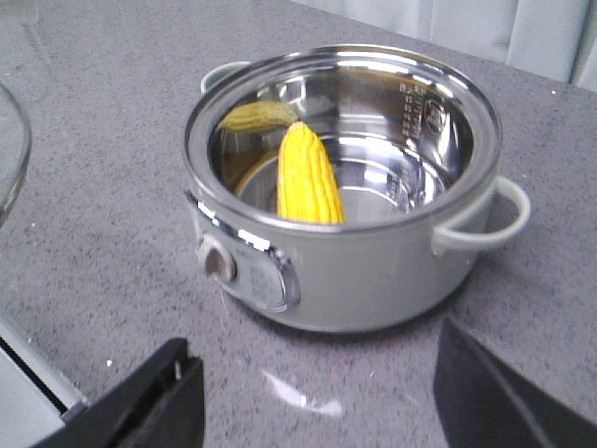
how much distance between gripper fingers and the bright yellow corn cob at (307, 193)
Use cm. Answer: 28.2 cm
After a 20 cm push forward along its pointing axis, is the end effector still shy of the pot at (407, 130)? Answer: yep
Left/right offset of the pot at (407, 130) with respect to the end effector (cm)? Answer: 8.7 cm right
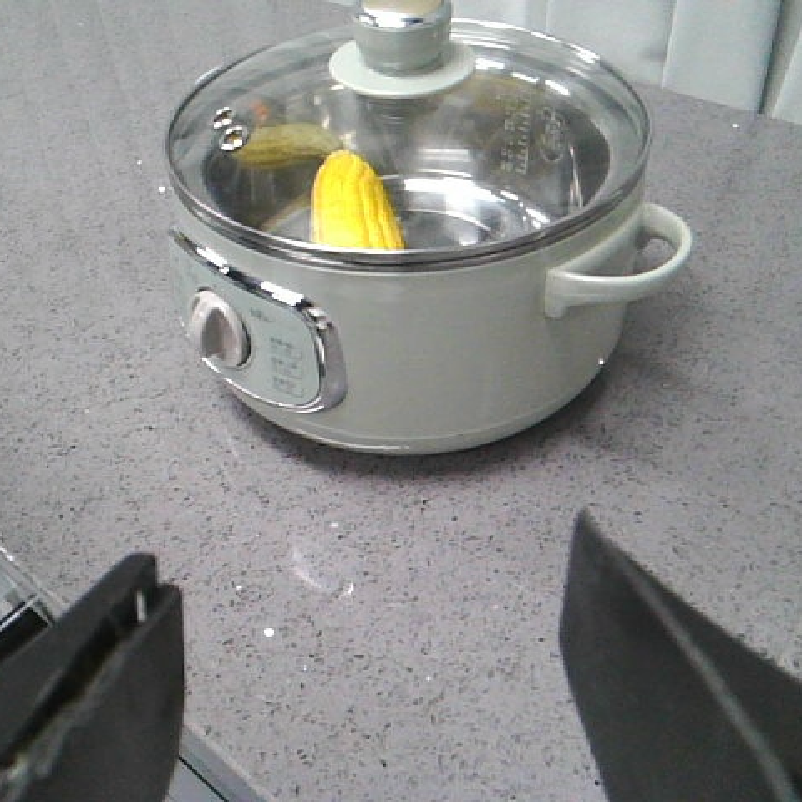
how much distance between gripper fingers and the round knob at (216, 326)
Use cm. Answer: 28.0 cm
After a 19 cm push forward along its pointing axis, is the end effector still shy of the corn at (353, 216)? Answer: yep
Left/right offset of the pot at (520, 96) with respect to the end effector (cm)? Answer: 9.1 cm right
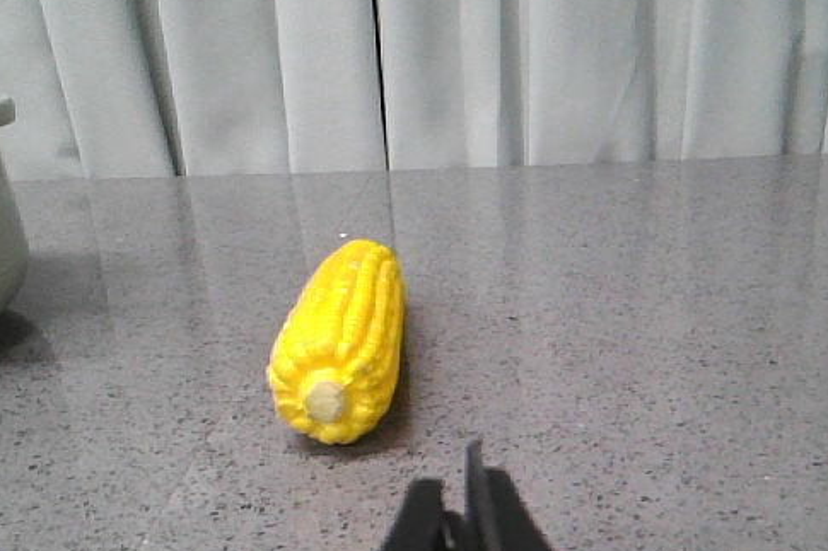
how much distance between gripper fingers and the bright yellow corn cob at (335, 362)
Use cm. Answer: 19.6 cm
